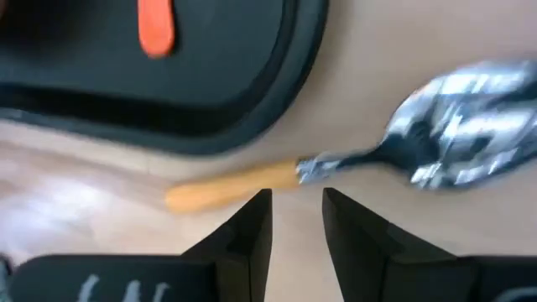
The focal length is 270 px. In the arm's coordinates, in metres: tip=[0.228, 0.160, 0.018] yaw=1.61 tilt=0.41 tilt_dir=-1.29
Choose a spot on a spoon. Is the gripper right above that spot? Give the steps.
Spoon: at (368, 155)
Going straight down, the gripper lands at: (310, 174)
Gap right in the image ≈ 0.024 m
Gap up in the image ≈ 0.014 m
Image right, in the arm's axes = (cos(yaw), sin(yaw)) = (cos(1.61), sin(1.61)) = (-0.039, 0.999)
Image up, in the arm's axes = (-sin(yaw), cos(yaw)) = (-0.999, -0.039)
Move = gap right × image right + gap up × image up = 0.024 × (-0.039, 0.999) + 0.014 × (-0.999, -0.039) = (-0.015, 0.023) m
Goal = tip + move = (0.228, 0.160) + (-0.015, 0.023) = (0.213, 0.183) m
Length of the move = √((-0.015)² + 0.023²) = 0.027 m
Lined up (within 0.02 m)? 0.027 ≥ 0.02, so no
